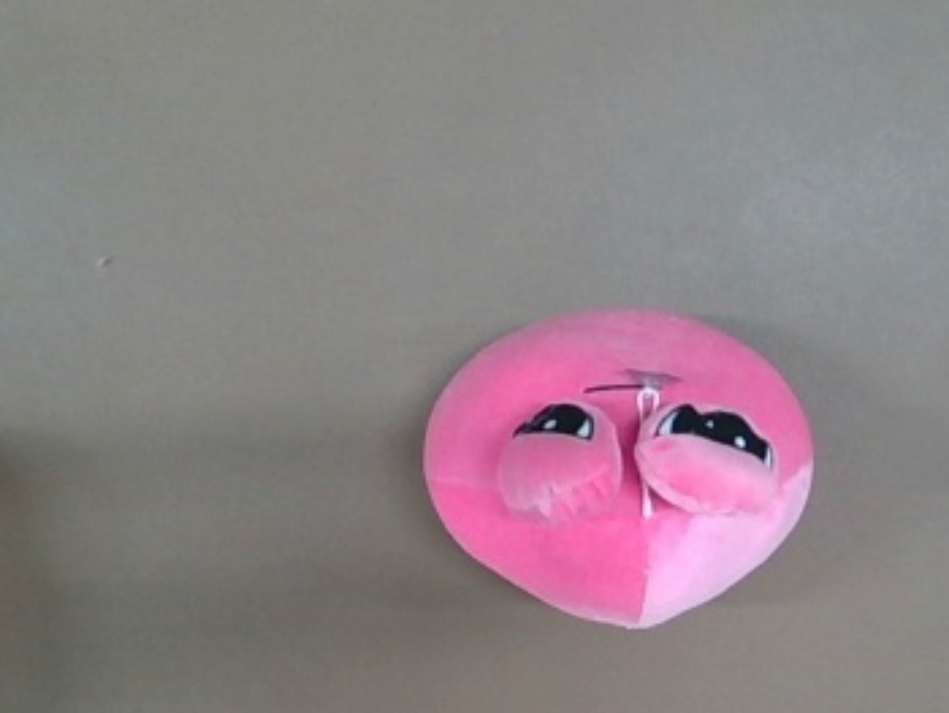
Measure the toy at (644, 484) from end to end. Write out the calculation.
True size: about 15.9 cm
Opposite edges: (500, 340), (739, 579)
Size in the image = sqrt((739 - 500)^2 + (579 - 340)^2) = 338 px
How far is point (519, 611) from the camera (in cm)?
61.2
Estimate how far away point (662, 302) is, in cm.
57.9
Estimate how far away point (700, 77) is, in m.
0.56
